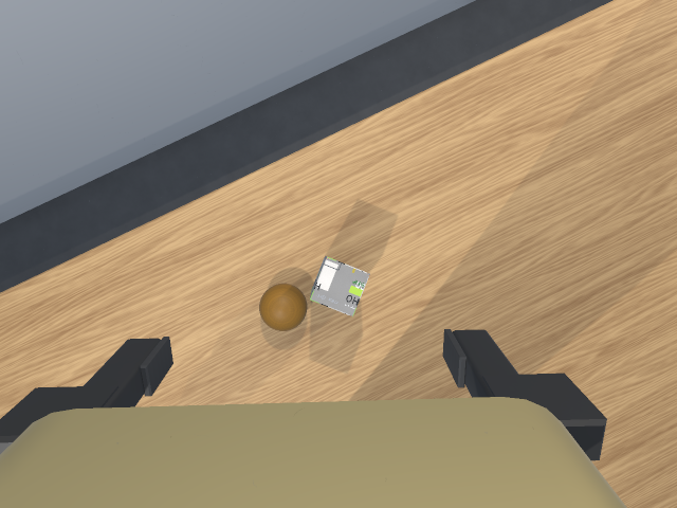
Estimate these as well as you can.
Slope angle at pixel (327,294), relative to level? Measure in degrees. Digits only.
0
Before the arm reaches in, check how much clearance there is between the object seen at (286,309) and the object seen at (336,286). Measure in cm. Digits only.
0.9
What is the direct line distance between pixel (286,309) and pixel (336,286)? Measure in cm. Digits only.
7.9
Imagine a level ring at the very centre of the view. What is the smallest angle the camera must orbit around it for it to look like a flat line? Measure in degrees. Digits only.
87
